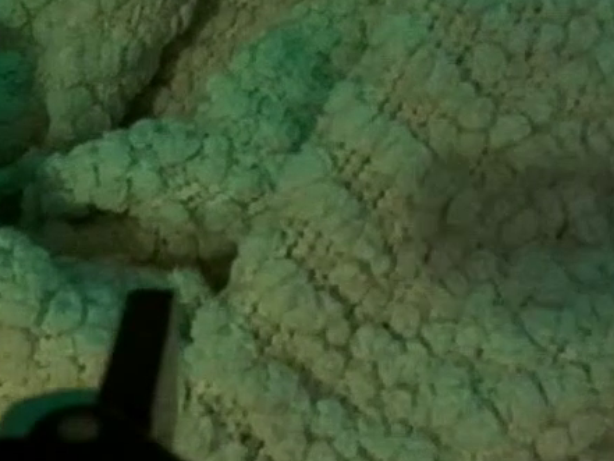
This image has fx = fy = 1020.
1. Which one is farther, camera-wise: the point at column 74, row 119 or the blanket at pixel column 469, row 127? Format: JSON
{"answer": "point at column 74, row 119"}
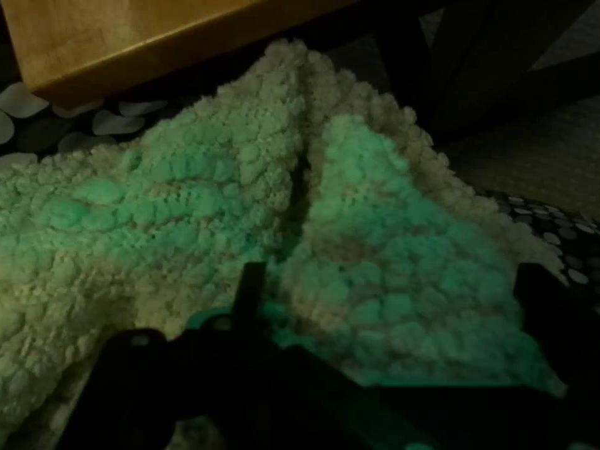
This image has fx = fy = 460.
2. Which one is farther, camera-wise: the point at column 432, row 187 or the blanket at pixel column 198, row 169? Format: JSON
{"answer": "point at column 432, row 187"}
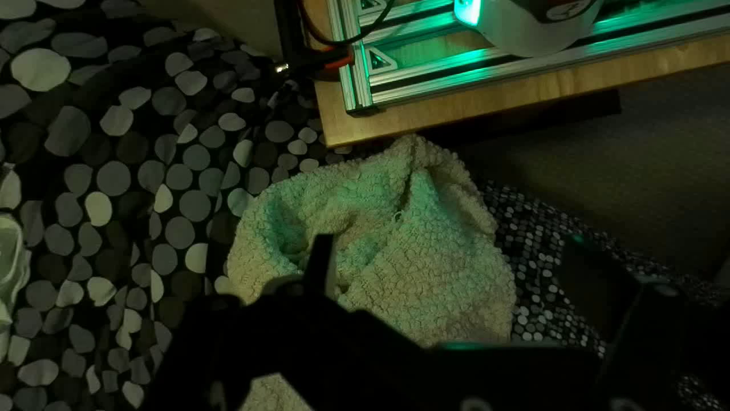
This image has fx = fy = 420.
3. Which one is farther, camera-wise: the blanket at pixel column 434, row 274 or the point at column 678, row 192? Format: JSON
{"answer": "point at column 678, row 192"}
